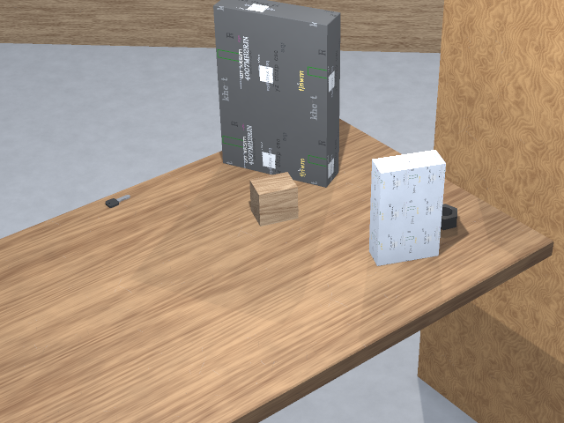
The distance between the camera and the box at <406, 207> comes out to 1.5 metres.
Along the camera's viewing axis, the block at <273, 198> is 1.6 metres out.
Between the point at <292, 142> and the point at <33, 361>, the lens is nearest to the point at <33, 361>.
